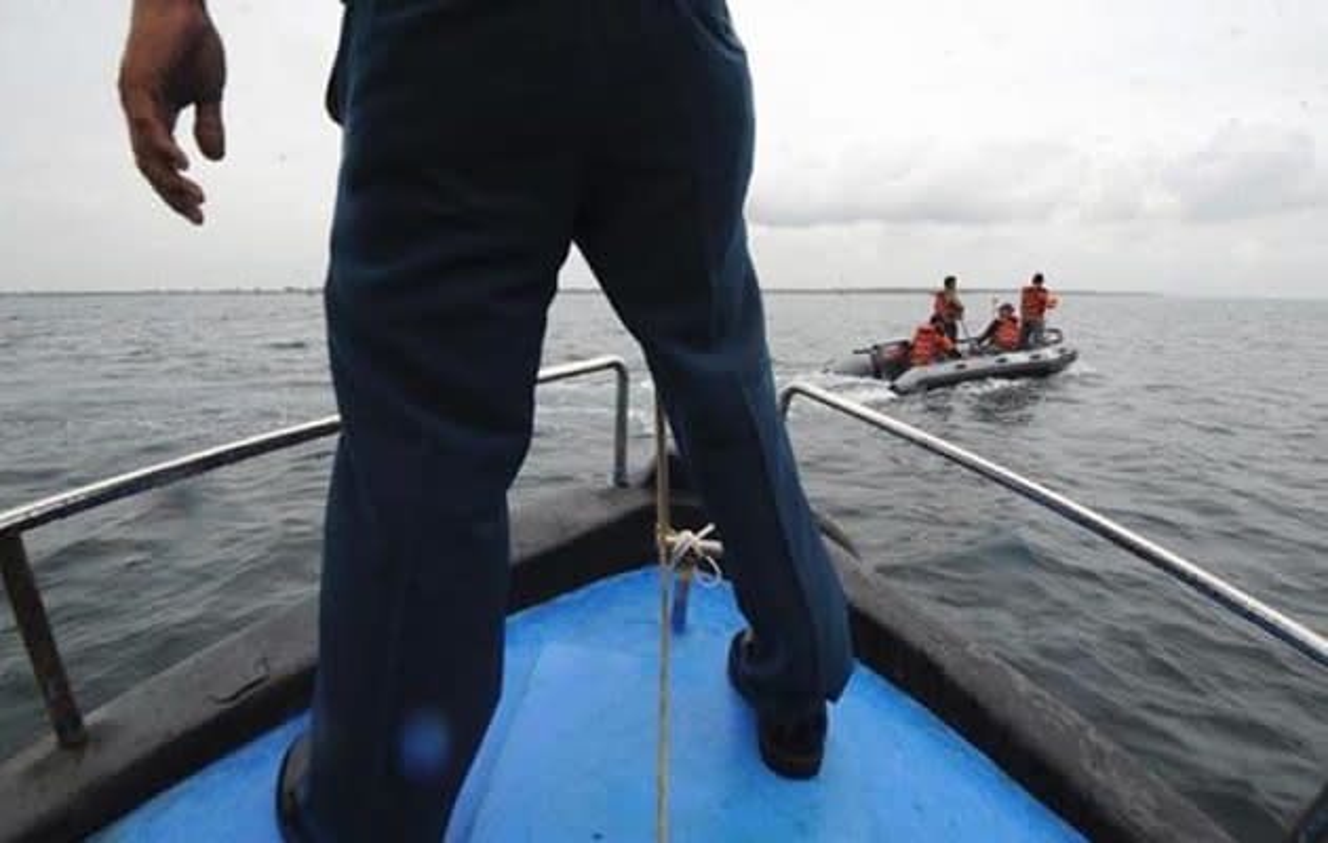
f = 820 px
The longest measurement of the boat railing post at x=620, y=424 is around 37 centimeters.
